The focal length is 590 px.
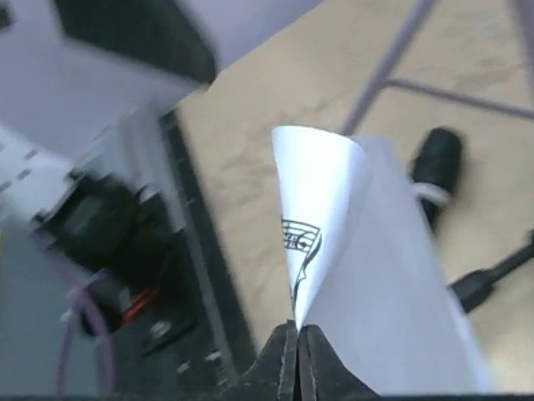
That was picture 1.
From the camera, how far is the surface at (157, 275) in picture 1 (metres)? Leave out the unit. 0.631
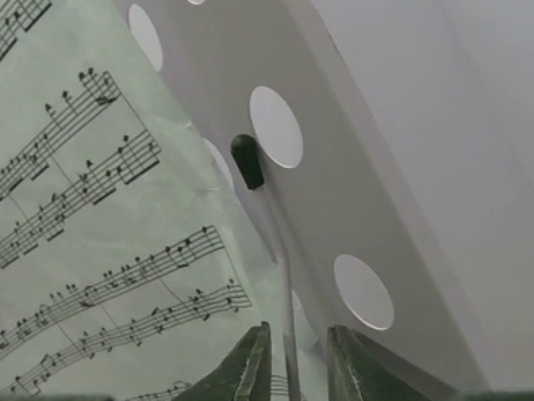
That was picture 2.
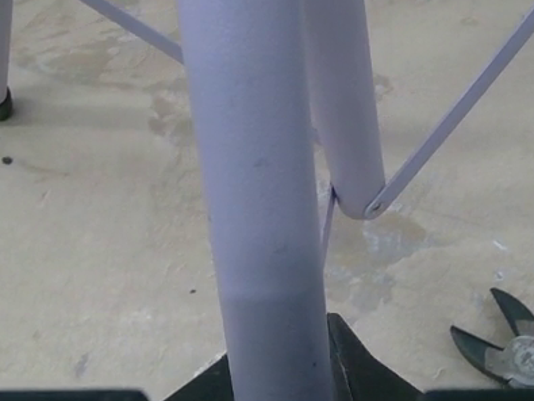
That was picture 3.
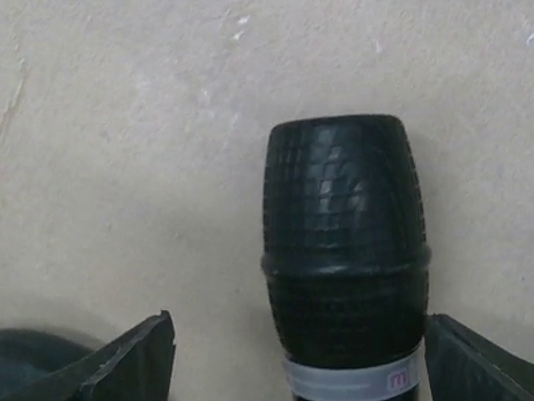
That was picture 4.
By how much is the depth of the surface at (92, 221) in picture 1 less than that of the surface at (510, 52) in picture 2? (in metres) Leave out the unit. 0.158
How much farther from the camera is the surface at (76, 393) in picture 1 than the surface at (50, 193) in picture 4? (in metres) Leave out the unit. 0.406
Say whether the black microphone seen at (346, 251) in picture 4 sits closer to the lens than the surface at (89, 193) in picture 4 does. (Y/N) Y
